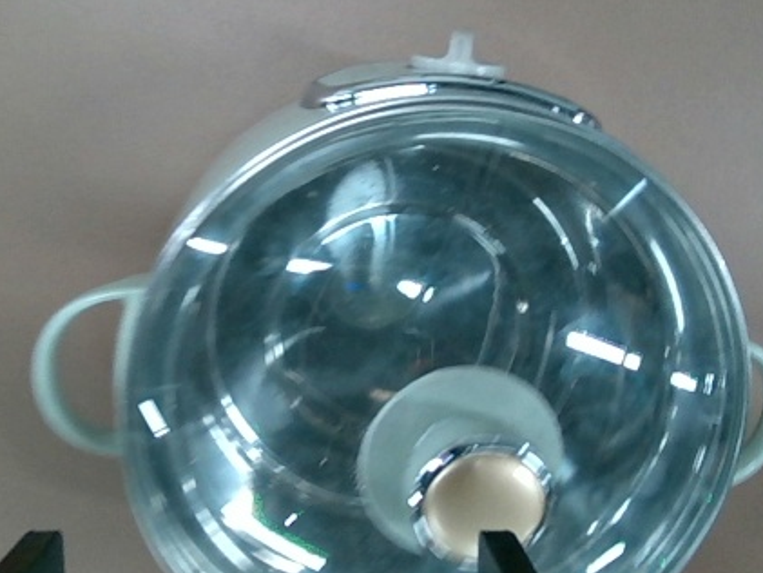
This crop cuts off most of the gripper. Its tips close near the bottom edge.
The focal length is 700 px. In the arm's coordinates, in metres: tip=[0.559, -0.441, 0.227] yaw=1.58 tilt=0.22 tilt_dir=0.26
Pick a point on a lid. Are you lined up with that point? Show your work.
Lid: pixel (439, 383)
Spot straight below the gripper: (273, 267)
Gap right in the image ≈ 0.053 m
Gap up in the image ≈ 0.010 m (as if seen from straight overhead; perspective puts the point's pixel below the landing spot)
Image right, in the arm's axes = (cos(yaw), sin(yaw)) = (cos(1.58), sin(1.58)) = (-0.009, 1.000)
Image up, in the arm's axes = (-sin(yaw), cos(yaw)) = (-1.000, -0.009)
Move = gap right × image right + gap up × image up = 0.053 × (-0.009, 1.000) + 0.010 × (-1.000, -0.009) = (-0.010, 0.053) m
Goal = tip + move = (0.559, -0.441) + (-0.010, 0.053) = (0.549, -0.388) m
Distance to move = √((-0.010)² + 0.053²) = 0.054 m
Lined up (within 0.02 m)? 0.054 ≥ 0.02, so no
